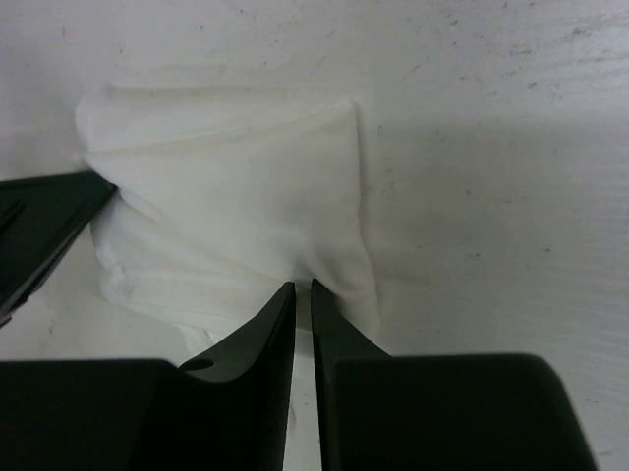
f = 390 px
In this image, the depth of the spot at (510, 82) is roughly 105 millimetres.
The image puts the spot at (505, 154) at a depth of 110 millimetres.
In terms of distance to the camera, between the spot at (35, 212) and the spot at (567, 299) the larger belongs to the spot at (35, 212).
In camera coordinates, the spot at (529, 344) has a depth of 120 millimetres.
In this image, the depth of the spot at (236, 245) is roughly 169 millimetres.
